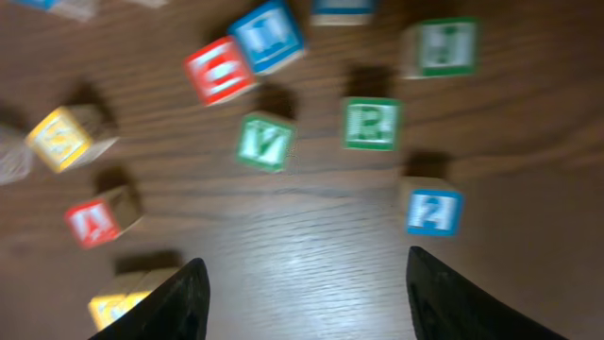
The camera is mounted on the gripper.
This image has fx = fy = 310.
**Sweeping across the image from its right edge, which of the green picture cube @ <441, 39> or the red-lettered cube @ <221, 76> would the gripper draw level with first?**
The green picture cube.

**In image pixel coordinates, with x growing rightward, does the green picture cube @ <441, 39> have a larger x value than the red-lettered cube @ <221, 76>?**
Yes.

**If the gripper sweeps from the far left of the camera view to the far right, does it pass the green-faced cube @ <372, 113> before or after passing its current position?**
After.

